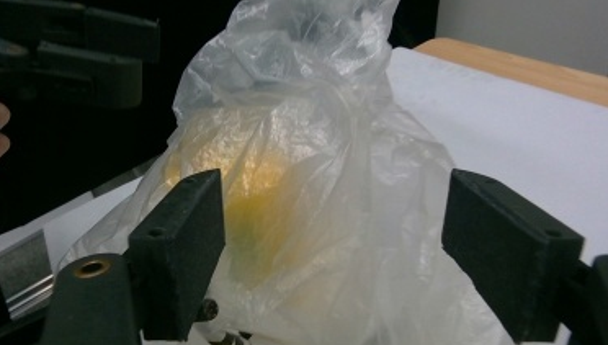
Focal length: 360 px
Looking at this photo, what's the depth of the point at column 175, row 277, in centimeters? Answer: Somewhere near 6.8 cm.
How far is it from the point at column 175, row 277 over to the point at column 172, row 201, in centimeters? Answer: Best guess: 1.9 cm.
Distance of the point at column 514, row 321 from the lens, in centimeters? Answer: Its depth is about 7.5 cm.
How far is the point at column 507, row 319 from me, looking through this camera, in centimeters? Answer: That's 7.7 cm.
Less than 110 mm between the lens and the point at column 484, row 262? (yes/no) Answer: yes
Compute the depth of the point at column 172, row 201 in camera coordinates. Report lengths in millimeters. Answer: About 80 mm from the camera.
